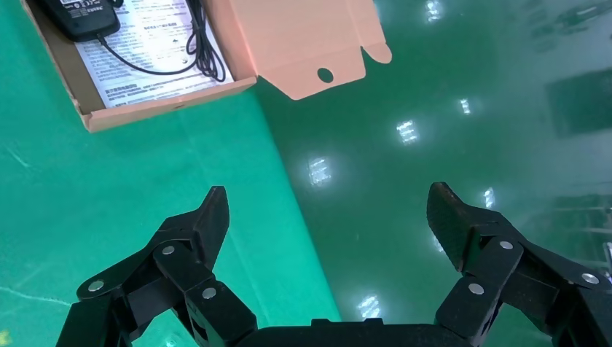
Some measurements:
### whats closer to the camera the spot at pixel 186,272 or the spot at pixel 1,177
Use a full sentence.
Between the spot at pixel 186,272 and the spot at pixel 1,177, the one closer to the camera is the spot at pixel 186,272.

### Tell me how far into the scene the spot at pixel 55,329 sits, measured from the camera. Use a full sentence.
The spot at pixel 55,329 appears at a camera distance of 28.2 cm.

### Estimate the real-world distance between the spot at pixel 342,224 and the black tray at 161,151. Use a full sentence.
I don't see any black tray in this image.

### Point to the white printed sheet, then give the depth in cm.
152,42, 35.8 cm

